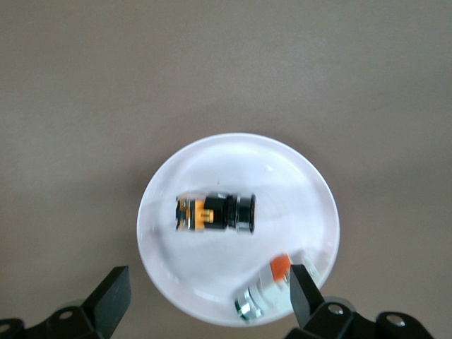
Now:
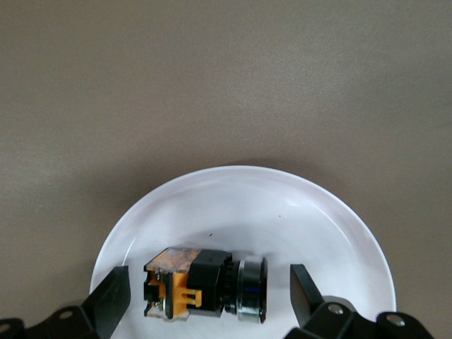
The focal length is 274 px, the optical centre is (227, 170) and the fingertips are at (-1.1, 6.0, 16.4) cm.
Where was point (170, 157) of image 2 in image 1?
[190, 129]
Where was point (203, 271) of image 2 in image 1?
[213, 201]
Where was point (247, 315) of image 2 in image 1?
[242, 229]
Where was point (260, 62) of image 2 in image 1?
[252, 65]
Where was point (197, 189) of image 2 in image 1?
[208, 151]
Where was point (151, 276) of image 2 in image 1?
[180, 205]
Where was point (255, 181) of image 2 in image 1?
[248, 145]
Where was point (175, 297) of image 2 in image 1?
[196, 216]
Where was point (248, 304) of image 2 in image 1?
[243, 221]
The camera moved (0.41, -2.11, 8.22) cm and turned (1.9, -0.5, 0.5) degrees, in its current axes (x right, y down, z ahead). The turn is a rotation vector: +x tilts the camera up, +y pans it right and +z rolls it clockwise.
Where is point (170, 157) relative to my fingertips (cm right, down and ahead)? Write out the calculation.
Match in image 1: (190, 129)
Lens distortion: small
Without the rotation = (190, 129) rotated by (-1.9, 0.5, -0.5) degrees = (192, 139)
Parallax in x = 192 − 170 = 22 px
Pixels from centre = 192 − 227 = -35 px
Depth = (focal length × move right − pixels from centre × move ahead) / parallax = (274 × 0.41 − (-35) × 8.22) / 22 = (112.34 − (-287.7)) / 22 = 400.04 / 22 = 18.2 cm
Right of the camera = (x − centre x) × depth / focal length = (170 − 227) × 18.2 / 274 = -3.8 cm
Down from the camera = (y − centre y) × depth / focal length = (157 − 170) × 18.2 / 274 = -0.9 cm
From the fingertips = (right, down, depth) − fingertips = (-3.8, -0.9, 18.2) − (-1.1, 6.0, 16.4) = (-2.7, -6.9, 1.8) cm
If I closed now, would that point be between the fingertips? no
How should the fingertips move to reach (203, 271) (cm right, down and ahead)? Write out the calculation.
Match in image 1: (213, 201)
Lens distortion: small
Without the rotation = (213, 201) rotated by (-1.9, 0.5, -0.5) degrees = (216, 210)
Parallax in y = 210 − 271 = -61 px
Pixels from centre = 210 − 170 = 40 px
Depth = (focal length × move down − pixels from centre × move ahead) / parallax = (274 × (-2.11) − 40 × 8.22) / (-61) = (-578.14 − 328.8) / (-61) = -906.94 / (-61) = 14.9 cm
Right of the camera = (x − centre x) × depth / focal length = (203 − 227) × 14.9 / 274 = -1.3 cm
Down from the camera = (y − centre y) × depth / focal length = (271 − 170) × 14.9 / 274 = 5.5 cm
From the fingertips = (right, down, depth) − fingertips = (-1.3, 5.5, 14.9) − (-1.1, 6.0, 16.4) = (-0.2, -0.5, -1.5) cm
If I closed now, would that point be between the fingertips? yes
